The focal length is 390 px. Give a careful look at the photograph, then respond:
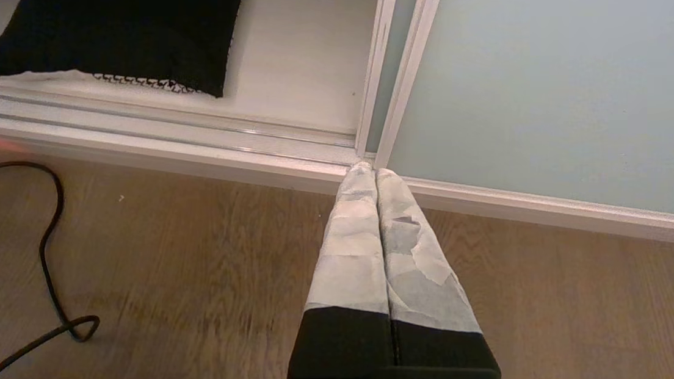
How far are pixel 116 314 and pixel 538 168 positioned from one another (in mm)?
760

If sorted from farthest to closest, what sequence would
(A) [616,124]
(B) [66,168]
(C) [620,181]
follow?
(B) [66,168] > (C) [620,181] > (A) [616,124]

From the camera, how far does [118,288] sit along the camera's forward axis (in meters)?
0.681

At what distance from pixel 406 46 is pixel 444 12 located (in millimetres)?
63

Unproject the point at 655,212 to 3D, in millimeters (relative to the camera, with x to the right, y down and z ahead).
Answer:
(627, 45, 759)

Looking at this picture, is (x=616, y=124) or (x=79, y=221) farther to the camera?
(x=79, y=221)

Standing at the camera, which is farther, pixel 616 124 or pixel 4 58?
pixel 4 58

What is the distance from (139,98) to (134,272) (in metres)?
0.340

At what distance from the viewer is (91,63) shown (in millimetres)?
698

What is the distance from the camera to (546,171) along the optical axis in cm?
65.7

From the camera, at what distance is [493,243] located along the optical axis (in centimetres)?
76.9

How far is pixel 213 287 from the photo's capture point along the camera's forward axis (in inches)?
27.34

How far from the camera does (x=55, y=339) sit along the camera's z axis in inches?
25.13

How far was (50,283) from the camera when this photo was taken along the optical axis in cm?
67.4

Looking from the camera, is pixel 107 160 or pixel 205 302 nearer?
pixel 205 302

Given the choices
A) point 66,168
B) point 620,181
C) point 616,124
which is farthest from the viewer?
point 66,168

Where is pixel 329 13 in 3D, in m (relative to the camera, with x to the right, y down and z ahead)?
(-0.017, -0.386, 0.864)

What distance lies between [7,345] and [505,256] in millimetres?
896

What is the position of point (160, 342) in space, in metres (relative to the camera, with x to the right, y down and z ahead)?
(-0.299, 0.259, 0.648)

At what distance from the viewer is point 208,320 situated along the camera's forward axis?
670 mm

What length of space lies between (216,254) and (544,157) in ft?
1.934

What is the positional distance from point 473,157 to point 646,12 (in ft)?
0.941

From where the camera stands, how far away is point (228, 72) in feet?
2.625
